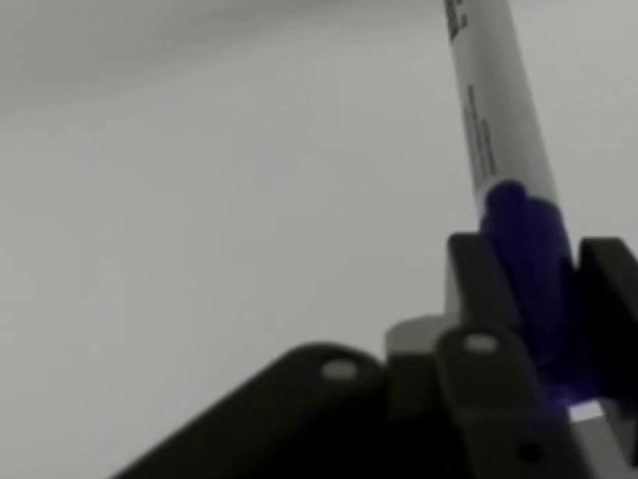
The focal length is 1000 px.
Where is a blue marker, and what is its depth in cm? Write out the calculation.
Location: (502, 135)
Endpoints: (472, 178), (547, 160)
Apparent span = √((547 - 472)² + (178 - 160)²) = 77 px
True span ≈ 1.5 cm
Depth = focal length · true span / apparent span = 1000 · 1.5 / 77 = 19.5 cm
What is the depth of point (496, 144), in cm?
19.6
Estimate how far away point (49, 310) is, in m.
0.402
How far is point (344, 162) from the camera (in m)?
0.337
